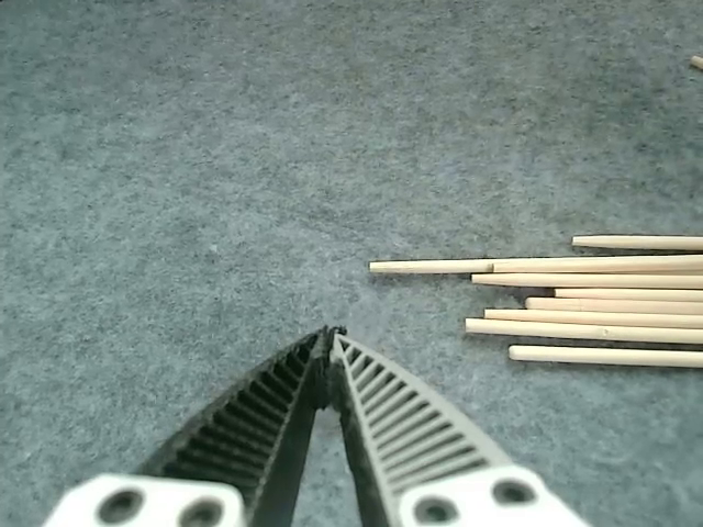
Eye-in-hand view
what is distance of the surface at (640, 212) to the camera
Measure in cm. Leave out the unit.
23.2
Give me the range from the camera to the surface at (35, 475). Measure in cm. Leave out the unit.
18.4
How far is the surface at (640, 212) located from the surface at (684, 266) in cm? Leave out the unit.
3.5
Which lies at a shorter distance from the camera: the surface at (498, 119) or the surface at (676, 326)?
surface at (676, 326)
Depth to the surface at (47, 111), please. Measure in cm. Leave out the unit.
29.2
Distance of the surface at (618, 365) from the lens in cm? Leave out the unit.
19.6
What's the distance from my viewpoint to the surface at (684, 266) in cm? Leave out the unit.
20.6
For the log: distance between the surface at (47, 111) and the surface at (498, 119) in cm? Leave out the unit.
25.6
